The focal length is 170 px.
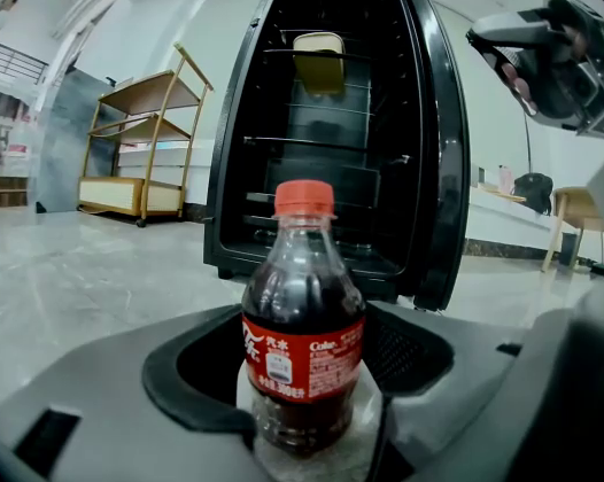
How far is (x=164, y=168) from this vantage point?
0.794 m

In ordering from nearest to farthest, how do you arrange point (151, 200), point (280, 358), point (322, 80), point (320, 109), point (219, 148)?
point (280, 358)
point (219, 148)
point (322, 80)
point (320, 109)
point (151, 200)

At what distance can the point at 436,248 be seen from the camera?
0.706 ft

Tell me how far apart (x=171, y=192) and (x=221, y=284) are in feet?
2.365

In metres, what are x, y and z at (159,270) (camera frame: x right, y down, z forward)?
(-0.297, 0.067, 0.302)

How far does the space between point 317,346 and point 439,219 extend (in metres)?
0.241

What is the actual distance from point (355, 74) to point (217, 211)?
2.278ft

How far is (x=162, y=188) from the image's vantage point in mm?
656

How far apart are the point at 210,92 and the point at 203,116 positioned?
173mm

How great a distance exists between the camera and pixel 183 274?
311mm

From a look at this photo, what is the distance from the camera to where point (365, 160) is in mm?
518

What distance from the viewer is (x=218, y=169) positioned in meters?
0.267

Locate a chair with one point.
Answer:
[574, 220]

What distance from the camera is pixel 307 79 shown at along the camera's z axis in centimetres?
32.7

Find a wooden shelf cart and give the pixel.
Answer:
[144,144]

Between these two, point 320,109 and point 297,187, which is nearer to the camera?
point 297,187

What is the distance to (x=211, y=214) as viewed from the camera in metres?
0.288

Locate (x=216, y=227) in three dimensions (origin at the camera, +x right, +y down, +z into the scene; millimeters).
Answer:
(-152, -22, 290)

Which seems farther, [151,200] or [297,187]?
[151,200]

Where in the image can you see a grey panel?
[64, 139]

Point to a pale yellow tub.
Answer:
[318,60]
